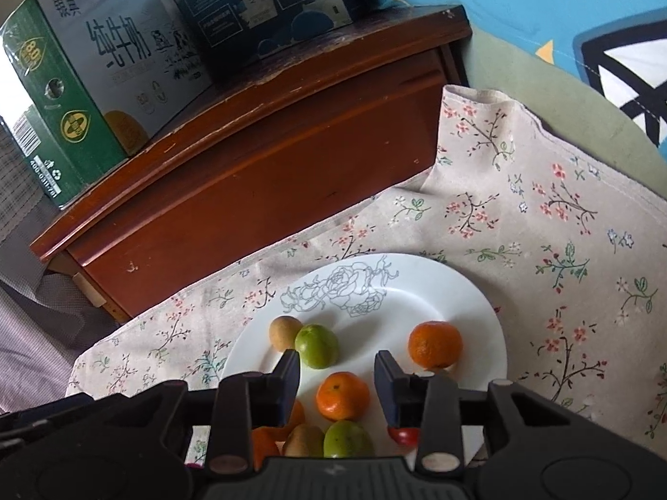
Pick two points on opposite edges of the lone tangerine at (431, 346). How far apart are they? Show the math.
True size ≈ 3.3 cm
Edge pixels: (407, 346), (463, 346)
Apparent size = 463 − 407 = 56 px
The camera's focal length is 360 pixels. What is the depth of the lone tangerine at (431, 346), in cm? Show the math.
Distance = focal length × true size / apparent size = 360 × 3.3 / 56 = 21.2 cm
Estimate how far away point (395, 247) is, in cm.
31.1
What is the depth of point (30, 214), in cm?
48.1
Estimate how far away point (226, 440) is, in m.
0.064
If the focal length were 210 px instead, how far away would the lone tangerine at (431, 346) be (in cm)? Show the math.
Distance = focal length × true size / apparent size = 210 × 3.3 / 56 = 12.4 cm
